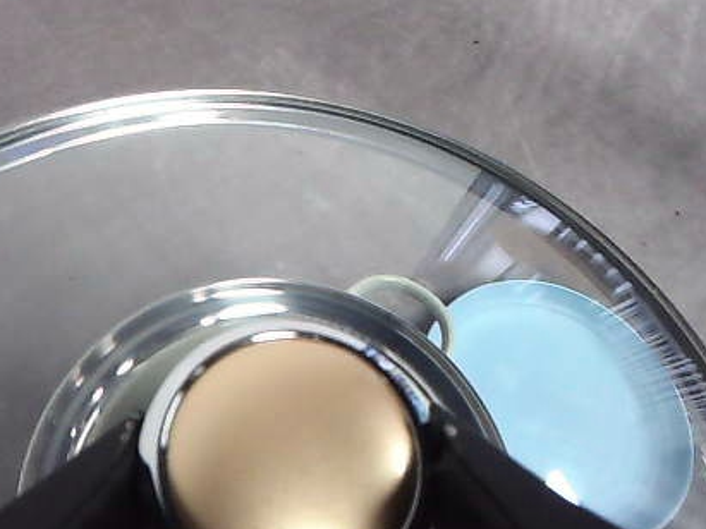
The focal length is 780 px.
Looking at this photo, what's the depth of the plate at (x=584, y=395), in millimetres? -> 583 millimetres
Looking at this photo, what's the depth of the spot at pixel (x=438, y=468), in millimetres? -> 113 millimetres
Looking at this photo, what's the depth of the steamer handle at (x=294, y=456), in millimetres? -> 106 millimetres
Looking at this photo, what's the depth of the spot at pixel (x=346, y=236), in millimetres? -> 634 millimetres
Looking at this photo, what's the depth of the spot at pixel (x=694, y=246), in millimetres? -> 692 millimetres
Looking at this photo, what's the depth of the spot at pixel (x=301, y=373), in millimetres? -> 112 millimetres
